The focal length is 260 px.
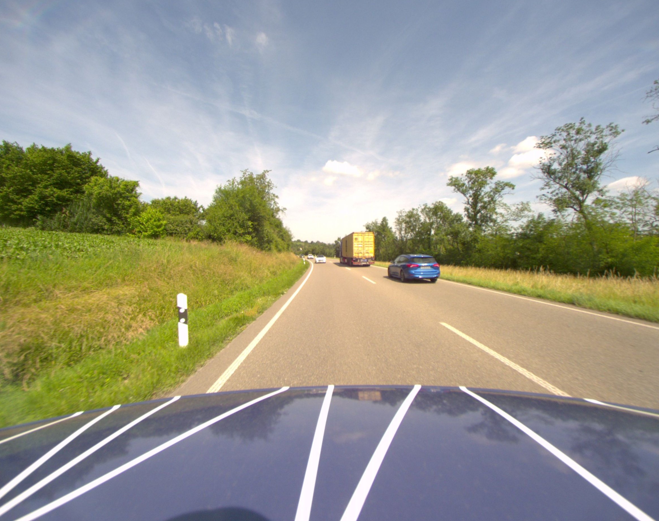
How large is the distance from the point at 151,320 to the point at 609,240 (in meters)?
41.2

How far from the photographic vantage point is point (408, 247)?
7202cm

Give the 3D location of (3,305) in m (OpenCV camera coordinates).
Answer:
(-6.54, 0.89, 5.20)

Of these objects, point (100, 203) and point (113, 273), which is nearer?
point (113, 273)

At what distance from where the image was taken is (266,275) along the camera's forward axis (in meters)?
16.4

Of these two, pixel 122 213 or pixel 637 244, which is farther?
pixel 637 244

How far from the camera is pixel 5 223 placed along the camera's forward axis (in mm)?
19450

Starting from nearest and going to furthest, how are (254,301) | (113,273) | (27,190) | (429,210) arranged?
(113,273) → (254,301) → (27,190) → (429,210)

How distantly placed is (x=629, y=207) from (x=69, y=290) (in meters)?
44.9

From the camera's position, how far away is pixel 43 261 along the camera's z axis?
22.8ft

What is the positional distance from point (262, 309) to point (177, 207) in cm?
3731

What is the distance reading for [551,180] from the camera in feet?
98.9

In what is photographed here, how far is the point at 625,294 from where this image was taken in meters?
8.30

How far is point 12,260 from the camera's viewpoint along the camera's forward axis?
6.48 m

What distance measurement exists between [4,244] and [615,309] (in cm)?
1962

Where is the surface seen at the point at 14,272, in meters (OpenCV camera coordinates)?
(-7.49, 0.29, 6.15)

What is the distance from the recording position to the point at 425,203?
219 feet

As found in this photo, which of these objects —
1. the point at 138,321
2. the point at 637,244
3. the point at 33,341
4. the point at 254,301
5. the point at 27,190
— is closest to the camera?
the point at 33,341

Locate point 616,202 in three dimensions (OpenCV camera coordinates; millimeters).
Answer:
(31677, -6342, 27989)

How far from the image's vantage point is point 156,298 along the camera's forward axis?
6750 millimetres

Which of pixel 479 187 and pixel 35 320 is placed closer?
pixel 35 320

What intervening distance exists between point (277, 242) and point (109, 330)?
111 ft

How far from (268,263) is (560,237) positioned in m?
37.3
